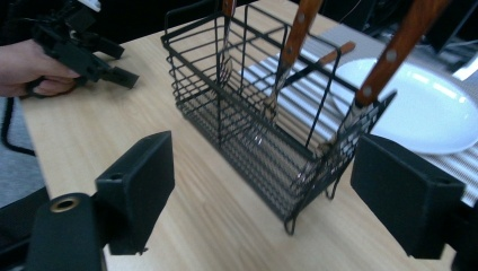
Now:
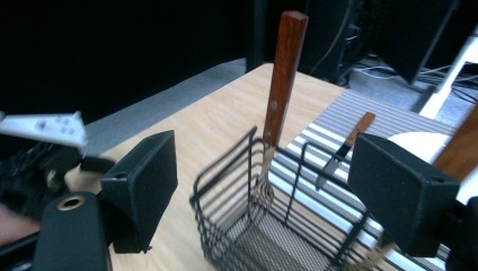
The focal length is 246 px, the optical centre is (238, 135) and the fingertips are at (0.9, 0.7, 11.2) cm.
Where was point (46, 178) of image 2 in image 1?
[69, 32]
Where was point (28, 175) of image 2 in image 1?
[57, 26]
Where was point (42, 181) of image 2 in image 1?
[66, 33]
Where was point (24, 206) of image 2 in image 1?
[54, 45]
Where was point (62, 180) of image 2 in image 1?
[80, 38]
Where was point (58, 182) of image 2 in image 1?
[77, 38]
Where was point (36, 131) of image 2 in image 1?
out of view
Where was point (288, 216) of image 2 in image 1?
[241, 94]
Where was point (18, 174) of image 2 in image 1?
[50, 23]
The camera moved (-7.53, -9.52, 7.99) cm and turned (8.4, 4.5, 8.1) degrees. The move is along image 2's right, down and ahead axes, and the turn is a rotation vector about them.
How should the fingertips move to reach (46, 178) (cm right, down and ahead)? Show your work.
Same point in image 1: (69, 32)
Lens distortion: small
With the camera's turn undone = (69, 32) rotated by (-8.4, -4.5, -8.1) degrees = (36, 93)
Parallax in y = 93 - 178 = -85 px
Pixels from centre = 93 - 135 = -42 px
Depth = (focal length × move down - pixels from centre × move ahead) / parallax = (246 × (-9.52) - (-42) × 7.99) / (-85) = (-2341.92 - (-335.58)) / (-85) = -2006.34 / (-85) = 23.6 cm
Right of the camera ≈ -18.6 cm
Down from the camera ≈ 4.2 cm
From the fingertips = (right, down, depth) - fingertips = (-18.6, 4.2, 23.6) - (0.9, 0.7, 11.2) = (-19.5, 3.5, 12.4) cm
Between the fingers? no
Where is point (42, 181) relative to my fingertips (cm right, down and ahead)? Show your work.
Same point in image 1: (66, 33)
Lens distortion: small
With the camera's turn undone = (66, 33) rotated by (-8.4, -4.5, -8.1) degrees = (33, 95)
Parallax in y = 95 - 181 = -86 px
Pixels from centre = 95 - 135 = -40 px
Depth = (focal length × move down - pixels from centre × move ahead) / parallax = (246 × (-9.52) - (-40) × 7.99) / (-86) = (-2341.92 - (-319.6)) / (-86) = -2022.32 / (-86) = 23.5 cm
Right of the camera ≈ -19.0 cm
Down from the camera ≈ 4.4 cm
From the fingertips = (right, down, depth) - fingertips = (-19.0, 4.4, 23.5) - (0.9, 0.7, 11.2) = (-19.9, 3.7, 12.3) cm
Between the fingers? no
